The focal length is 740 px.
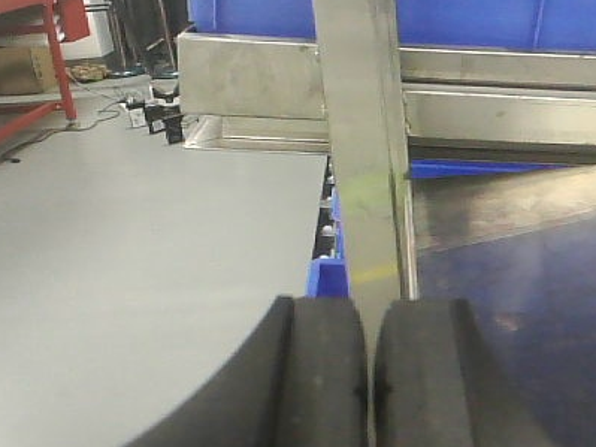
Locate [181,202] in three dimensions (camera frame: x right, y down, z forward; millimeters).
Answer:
(-402, -76, 2603)

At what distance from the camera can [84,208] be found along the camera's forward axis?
2.66 meters

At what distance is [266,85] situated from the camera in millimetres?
631

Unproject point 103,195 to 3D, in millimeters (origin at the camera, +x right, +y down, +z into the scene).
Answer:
(-706, -107, 2757)

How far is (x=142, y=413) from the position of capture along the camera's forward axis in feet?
5.06

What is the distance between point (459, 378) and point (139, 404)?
1.55 m

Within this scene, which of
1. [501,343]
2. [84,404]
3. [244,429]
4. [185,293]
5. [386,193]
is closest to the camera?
[244,429]

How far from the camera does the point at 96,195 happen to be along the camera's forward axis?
276.6 cm

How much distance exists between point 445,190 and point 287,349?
48.9 centimetres

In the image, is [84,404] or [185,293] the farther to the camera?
[185,293]

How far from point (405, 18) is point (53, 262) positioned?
1.84 m

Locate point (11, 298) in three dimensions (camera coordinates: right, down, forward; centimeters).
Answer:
(-77.1, 19.9, 208.0)

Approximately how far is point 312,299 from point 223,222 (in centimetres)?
230.4

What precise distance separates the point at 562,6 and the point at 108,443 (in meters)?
1.20

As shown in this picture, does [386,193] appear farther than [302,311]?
Yes

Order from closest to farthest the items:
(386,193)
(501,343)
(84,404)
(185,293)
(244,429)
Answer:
(244,429), (501,343), (386,193), (84,404), (185,293)

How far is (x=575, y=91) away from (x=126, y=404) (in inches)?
47.98

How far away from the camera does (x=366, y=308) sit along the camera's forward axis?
22.91 inches

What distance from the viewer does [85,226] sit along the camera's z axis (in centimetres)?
250.6

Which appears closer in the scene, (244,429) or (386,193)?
(244,429)

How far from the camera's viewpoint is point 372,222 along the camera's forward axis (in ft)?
2.04

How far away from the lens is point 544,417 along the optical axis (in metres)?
0.32

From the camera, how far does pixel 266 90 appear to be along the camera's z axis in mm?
632
